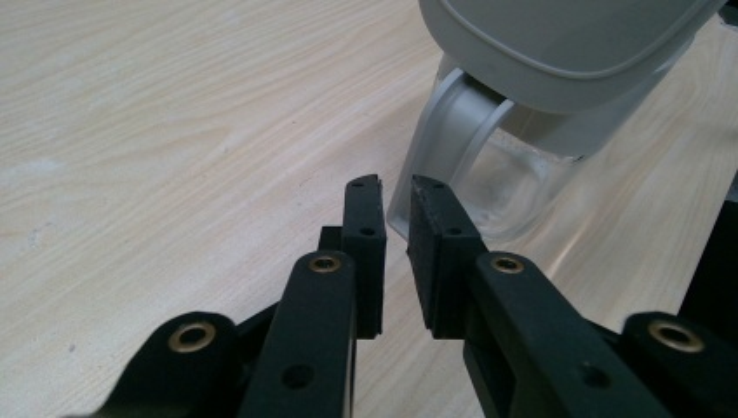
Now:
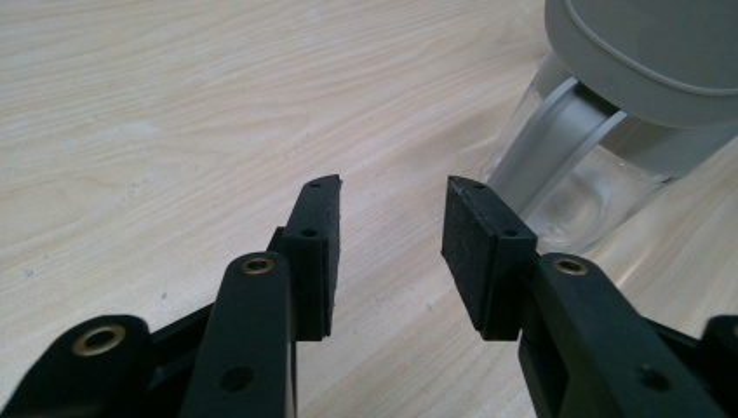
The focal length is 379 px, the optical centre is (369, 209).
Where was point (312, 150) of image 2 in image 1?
[232, 165]
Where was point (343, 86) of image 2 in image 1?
[264, 90]
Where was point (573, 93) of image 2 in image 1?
[463, 83]
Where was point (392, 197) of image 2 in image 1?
[318, 204]
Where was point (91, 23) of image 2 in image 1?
out of view
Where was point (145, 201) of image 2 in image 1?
[49, 246]
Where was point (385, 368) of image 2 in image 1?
hidden
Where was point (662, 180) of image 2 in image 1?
[573, 160]
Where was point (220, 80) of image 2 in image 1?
[129, 102]
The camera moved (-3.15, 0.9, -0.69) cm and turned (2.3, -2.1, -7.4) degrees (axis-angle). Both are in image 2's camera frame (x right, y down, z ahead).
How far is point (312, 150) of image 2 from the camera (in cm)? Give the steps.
Match in image 1: (232, 165)
Lens distortion: small
Corrected for the turn = (232, 165) rotated by (-2.3, 2.1, 7.4) degrees = (254, 165)
Shift in x = 254 - 312 = -58 px
Pixels from centre = 254 - 369 = -115 px
Depth = (focal length * move right - pixels from centre * move ahead) / shift = (379 * (-3.15) - (-115) * (-0.69)) / (-58) = (-1193.85 - 79.35) / (-58) = -1273.2 / (-58) = 22.0 cm
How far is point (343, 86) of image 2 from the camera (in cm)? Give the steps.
Match in image 1: (264, 90)
Lens distortion: small
Corrected for the turn = (264, 90) rotated by (-2.3, 2.1, 7.4) degrees = (295, 96)
Shift in x = 295 - 343 = -48 px
Pixels from centre = 295 - 369 = -74 px
Depth = (focal length * move right - pixels from centre * move ahead) / shift = (379 * (-3.15) - (-74) * (-0.69)) / (-48) = (-1193.85 - 51.06) / (-48) = -1244.91 / (-48) = 25.9 cm
